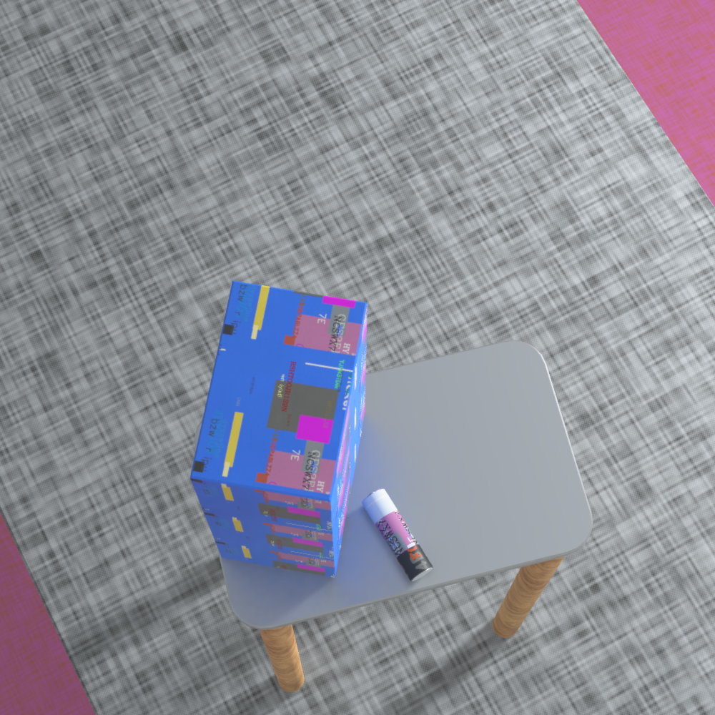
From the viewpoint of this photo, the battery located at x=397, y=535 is 81.5 centimetres away.
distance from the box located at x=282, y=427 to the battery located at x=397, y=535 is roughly 16.7 centimetres
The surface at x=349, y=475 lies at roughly 79.8 centimetres from the camera.
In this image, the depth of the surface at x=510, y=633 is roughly 110.5 centimetres.
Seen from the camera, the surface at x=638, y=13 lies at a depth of 217.0 centimetres.
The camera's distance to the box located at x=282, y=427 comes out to 67.0 centimetres.
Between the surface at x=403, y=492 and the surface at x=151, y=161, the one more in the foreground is the surface at x=403, y=492.
